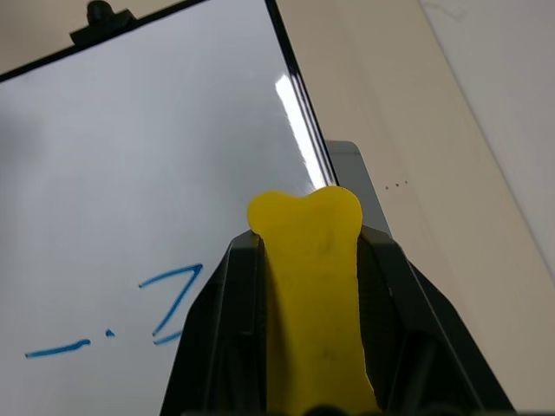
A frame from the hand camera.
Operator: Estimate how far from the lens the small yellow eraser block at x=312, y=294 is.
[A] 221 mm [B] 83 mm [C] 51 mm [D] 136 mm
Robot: [B]
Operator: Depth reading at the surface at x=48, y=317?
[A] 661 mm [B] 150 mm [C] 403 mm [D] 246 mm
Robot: [B]
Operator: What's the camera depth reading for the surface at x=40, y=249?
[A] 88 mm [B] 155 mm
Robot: [B]
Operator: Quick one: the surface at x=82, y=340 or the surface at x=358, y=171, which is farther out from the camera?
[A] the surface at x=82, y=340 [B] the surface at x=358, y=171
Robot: [B]
